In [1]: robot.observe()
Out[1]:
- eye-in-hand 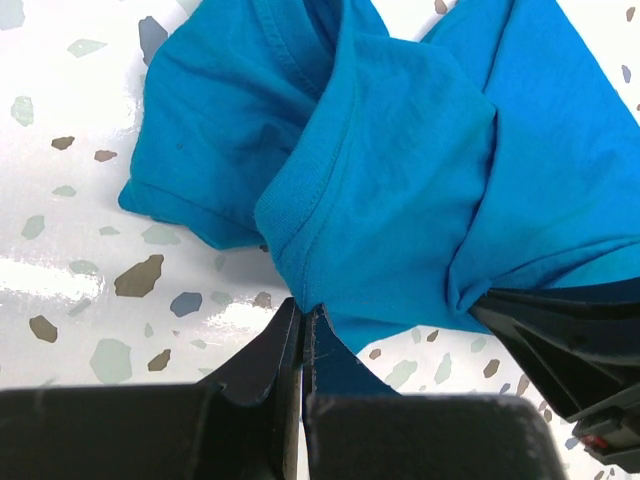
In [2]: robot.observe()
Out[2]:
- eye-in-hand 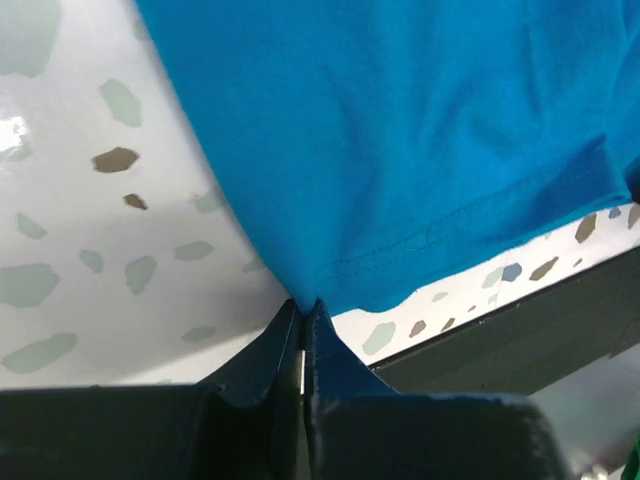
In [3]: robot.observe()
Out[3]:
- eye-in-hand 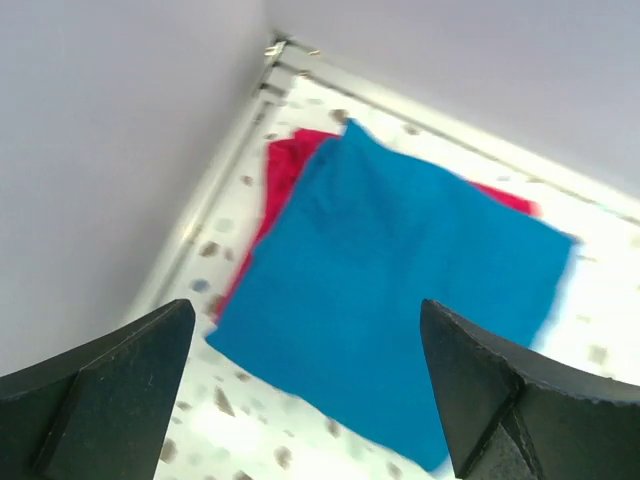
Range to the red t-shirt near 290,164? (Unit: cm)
Looks like 36.8 cm.

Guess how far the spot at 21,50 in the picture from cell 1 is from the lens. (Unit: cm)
Roughly 15.7 cm from the viewpoint.

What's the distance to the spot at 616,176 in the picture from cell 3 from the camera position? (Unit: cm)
About 36.5 cm from the camera.

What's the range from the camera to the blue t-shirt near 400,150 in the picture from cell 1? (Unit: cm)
Roughly 19.7 cm.

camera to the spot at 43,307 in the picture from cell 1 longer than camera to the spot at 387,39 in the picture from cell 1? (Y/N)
N

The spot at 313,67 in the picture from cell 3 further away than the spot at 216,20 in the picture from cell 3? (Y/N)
Y

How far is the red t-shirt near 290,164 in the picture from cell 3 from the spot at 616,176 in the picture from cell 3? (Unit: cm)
Close to 30.9 cm.

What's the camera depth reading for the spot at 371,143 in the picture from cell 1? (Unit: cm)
It's about 19.4 cm away.

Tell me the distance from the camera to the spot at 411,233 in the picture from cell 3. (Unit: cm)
Approximately 36.3 cm.

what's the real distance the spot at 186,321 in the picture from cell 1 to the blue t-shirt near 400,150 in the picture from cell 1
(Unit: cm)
That's roughly 13.8 cm.

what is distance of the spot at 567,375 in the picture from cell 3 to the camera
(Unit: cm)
Roughly 7.7 cm from the viewpoint.

